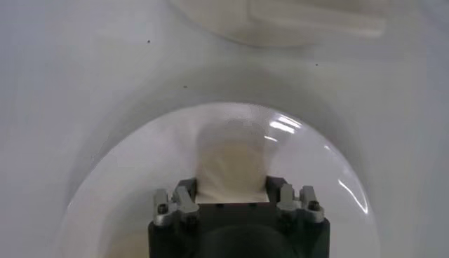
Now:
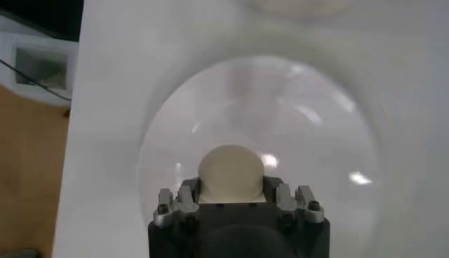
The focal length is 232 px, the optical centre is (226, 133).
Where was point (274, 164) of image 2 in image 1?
hidden
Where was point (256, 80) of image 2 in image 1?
[218, 132]
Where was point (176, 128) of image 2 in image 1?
[112, 201]
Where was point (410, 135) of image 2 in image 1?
[410, 185]
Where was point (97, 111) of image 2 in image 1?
out of view
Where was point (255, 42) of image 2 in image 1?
[217, 78]
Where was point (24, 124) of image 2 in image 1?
out of view
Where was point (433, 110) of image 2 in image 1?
[434, 153]
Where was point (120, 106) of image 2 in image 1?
[34, 173]
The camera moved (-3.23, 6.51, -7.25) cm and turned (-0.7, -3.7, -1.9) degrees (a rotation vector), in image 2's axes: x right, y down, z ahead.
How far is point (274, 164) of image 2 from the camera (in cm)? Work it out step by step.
Match in image 1: hidden, so can't triangulate
Estimated depth ≈ 31.7 cm
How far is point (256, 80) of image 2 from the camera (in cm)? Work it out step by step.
Match in image 1: (218, 132)
Lens distortion: small
With the camera's turn undone = (218, 132) rotated by (0.7, 3.7, 1.9) degrees = (233, 129)
Shift in y = 129 - 80 = 49 px
Pixels from centre = 129 - 133 = -4 px
Depth = (focal length · move down - pixels from centre · move ahead) / shift = (232 · 6.51 - (-4) · (-7.25)) / 49 = (1510.32 - 29) / 49 = 1481.32 / 49 = 30.2 cm
